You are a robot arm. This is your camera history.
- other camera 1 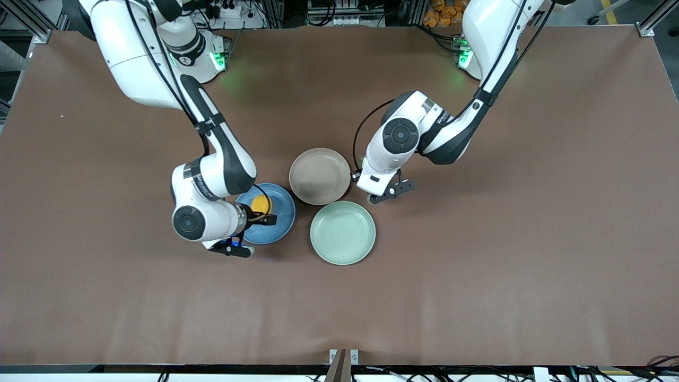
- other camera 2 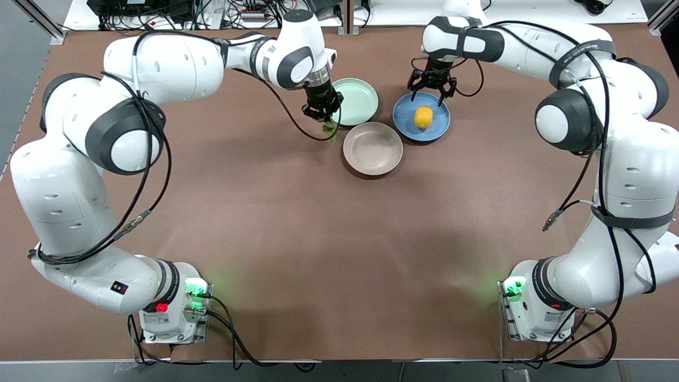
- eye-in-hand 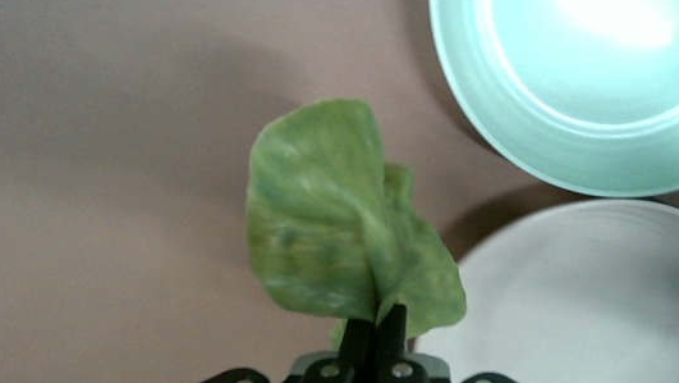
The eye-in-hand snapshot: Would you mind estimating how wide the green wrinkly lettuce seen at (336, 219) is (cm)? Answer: 5.4 cm
